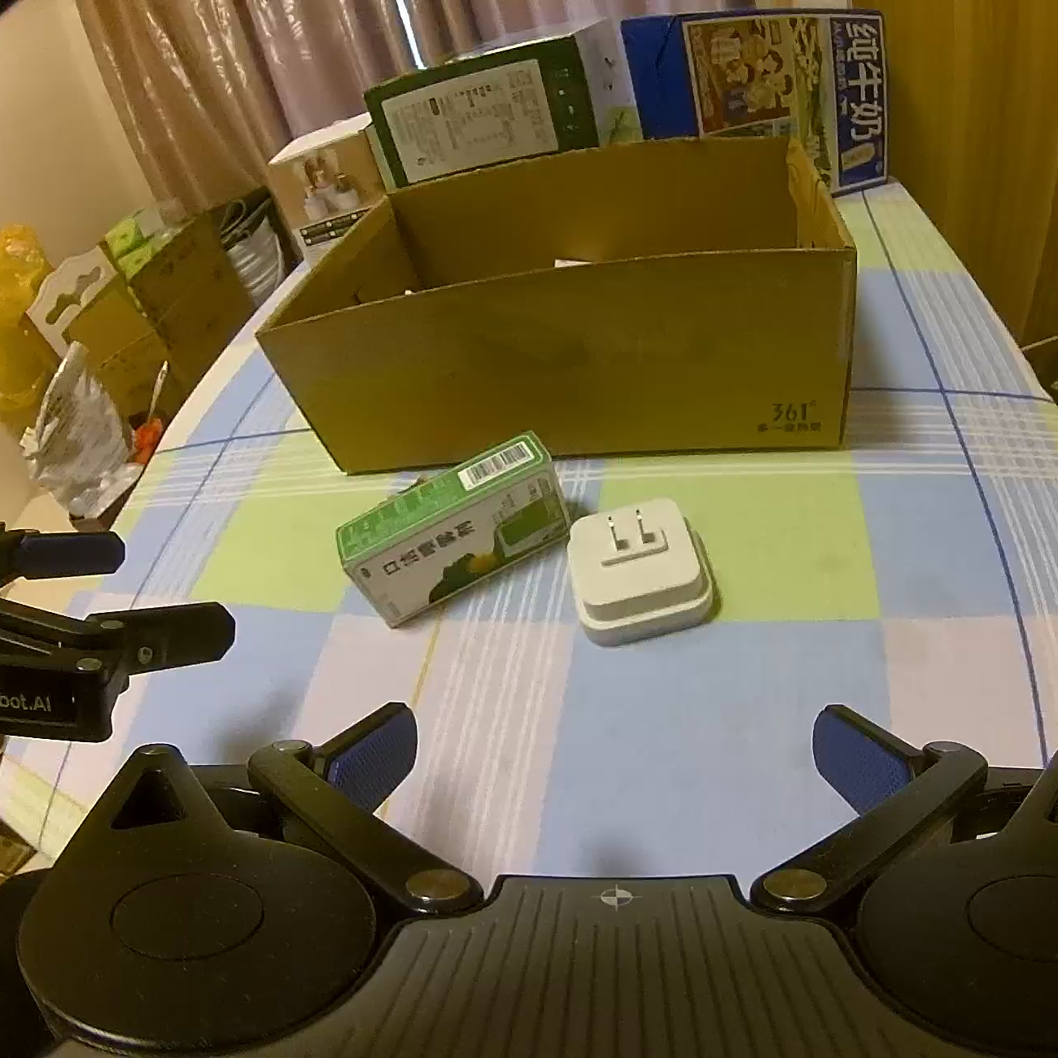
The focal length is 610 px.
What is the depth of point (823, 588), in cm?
28.6
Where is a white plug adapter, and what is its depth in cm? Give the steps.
Position in the image: (637, 563)
Opposite edges: (572, 587), (704, 555)
Size in pixels = sqrt((704 - 572)^2 + (587 - 555)^2) = 136 px
Physical size: about 6.2 cm
Depth = focal length * physical size / size in pixels = 610 * 6.2 / 136 = 27.8 cm
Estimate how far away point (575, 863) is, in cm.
22.7
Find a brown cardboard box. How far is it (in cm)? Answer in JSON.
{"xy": [705, 328], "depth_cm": 28.0}
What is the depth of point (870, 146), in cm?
51.8
